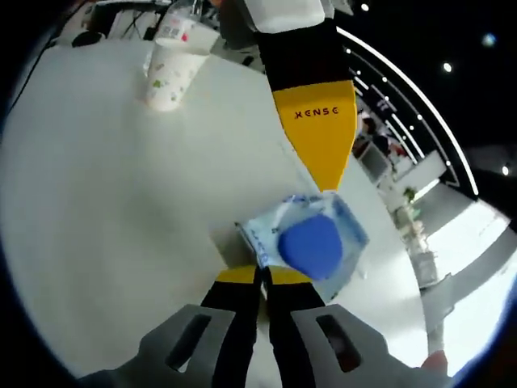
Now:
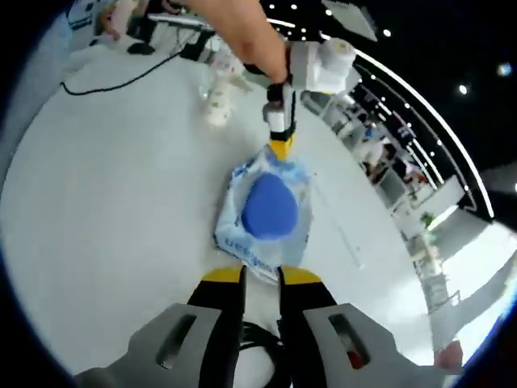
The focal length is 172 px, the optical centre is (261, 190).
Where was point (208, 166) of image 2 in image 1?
[144, 186]
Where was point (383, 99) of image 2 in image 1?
[358, 72]
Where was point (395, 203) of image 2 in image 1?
[378, 179]
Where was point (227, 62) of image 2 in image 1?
[176, 28]
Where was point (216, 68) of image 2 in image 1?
[161, 36]
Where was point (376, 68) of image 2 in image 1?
[350, 41]
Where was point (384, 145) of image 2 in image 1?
[363, 120]
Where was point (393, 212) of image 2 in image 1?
[378, 189]
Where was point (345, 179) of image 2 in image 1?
hidden
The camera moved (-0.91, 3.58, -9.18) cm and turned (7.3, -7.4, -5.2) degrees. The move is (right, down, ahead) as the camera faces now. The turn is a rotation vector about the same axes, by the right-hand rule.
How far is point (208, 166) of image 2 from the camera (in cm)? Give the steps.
Same point in image 1: (144, 186)
Lens distortion: too large to triangulate
Estimated depth ~ 21.9 cm
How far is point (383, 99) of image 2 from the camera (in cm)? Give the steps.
Same point in image 1: (358, 72)
Lens distortion: too large to triangulate
Estimated depth ~ 391.2 cm
